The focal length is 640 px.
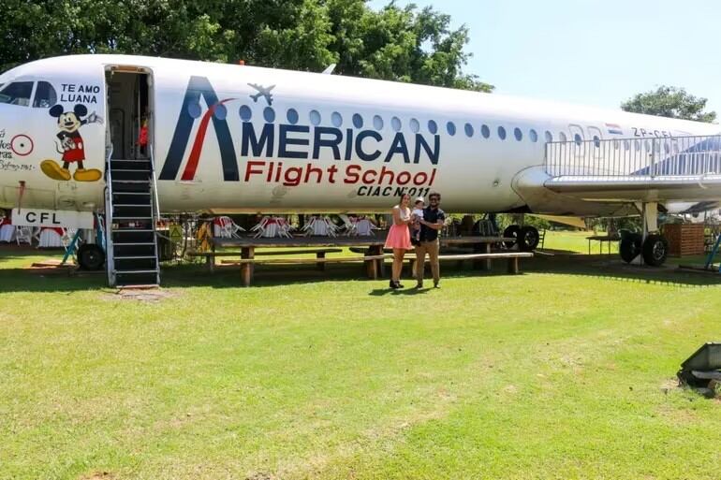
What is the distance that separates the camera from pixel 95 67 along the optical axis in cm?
1191

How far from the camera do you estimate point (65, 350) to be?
6.74m

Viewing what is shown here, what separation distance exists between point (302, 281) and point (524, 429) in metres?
8.85

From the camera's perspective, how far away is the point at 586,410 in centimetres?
510

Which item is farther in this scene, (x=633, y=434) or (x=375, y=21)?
(x=375, y=21)

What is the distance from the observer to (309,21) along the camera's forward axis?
24.6 meters

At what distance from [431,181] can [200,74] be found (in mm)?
5726

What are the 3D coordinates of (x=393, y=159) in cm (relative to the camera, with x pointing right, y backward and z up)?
(75, -1430, 181)

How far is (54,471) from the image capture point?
12.8 ft

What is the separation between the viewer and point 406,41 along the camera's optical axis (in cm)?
3117

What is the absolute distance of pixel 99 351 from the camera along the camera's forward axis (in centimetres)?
672

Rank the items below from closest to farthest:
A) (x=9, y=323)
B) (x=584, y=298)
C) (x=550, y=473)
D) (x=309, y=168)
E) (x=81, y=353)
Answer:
(x=550, y=473)
(x=81, y=353)
(x=9, y=323)
(x=584, y=298)
(x=309, y=168)

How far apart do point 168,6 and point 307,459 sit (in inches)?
815

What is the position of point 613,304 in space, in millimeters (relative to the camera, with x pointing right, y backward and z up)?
(4099, -10312, -1046)

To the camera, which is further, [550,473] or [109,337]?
[109,337]

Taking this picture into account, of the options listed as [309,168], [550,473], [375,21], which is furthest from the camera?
[375,21]

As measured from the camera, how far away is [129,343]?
23.2ft

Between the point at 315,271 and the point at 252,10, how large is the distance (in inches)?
554

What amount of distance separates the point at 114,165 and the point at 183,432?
885 centimetres

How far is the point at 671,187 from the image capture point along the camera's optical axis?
49.3 ft

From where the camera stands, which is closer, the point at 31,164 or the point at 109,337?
the point at 109,337

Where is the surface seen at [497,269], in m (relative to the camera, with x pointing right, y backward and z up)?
(3.45, -16.02, -0.75)

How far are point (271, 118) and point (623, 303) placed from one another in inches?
294
